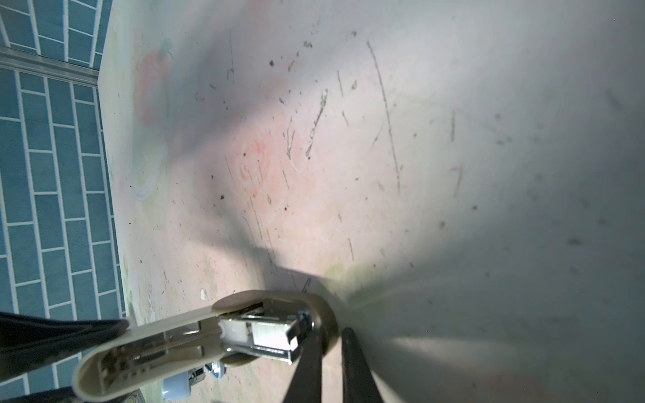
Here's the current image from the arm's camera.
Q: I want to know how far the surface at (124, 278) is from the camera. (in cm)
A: about 54.8 cm
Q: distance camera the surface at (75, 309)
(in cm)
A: about 56.2 cm
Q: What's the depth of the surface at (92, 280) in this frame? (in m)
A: about 0.587 m
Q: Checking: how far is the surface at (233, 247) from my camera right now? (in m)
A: about 0.162 m
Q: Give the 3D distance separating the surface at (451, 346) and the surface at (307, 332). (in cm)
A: about 5.6 cm
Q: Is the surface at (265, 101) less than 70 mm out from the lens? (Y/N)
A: N
